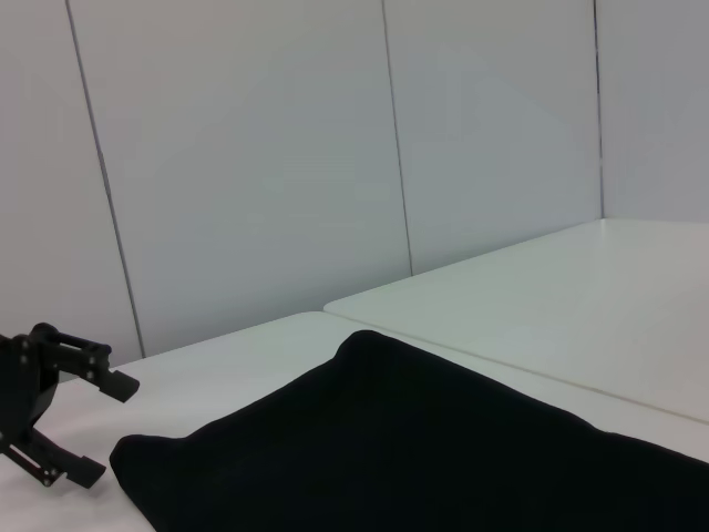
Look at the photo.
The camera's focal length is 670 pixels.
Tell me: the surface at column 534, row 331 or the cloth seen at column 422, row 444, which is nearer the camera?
cloth seen at column 422, row 444

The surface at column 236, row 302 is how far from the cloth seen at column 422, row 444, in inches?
17.9

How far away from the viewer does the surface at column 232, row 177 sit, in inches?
32.6

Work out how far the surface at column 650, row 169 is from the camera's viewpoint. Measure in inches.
41.6

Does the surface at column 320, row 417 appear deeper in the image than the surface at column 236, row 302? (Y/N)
N

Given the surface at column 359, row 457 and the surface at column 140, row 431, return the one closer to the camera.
surface at column 359, row 457

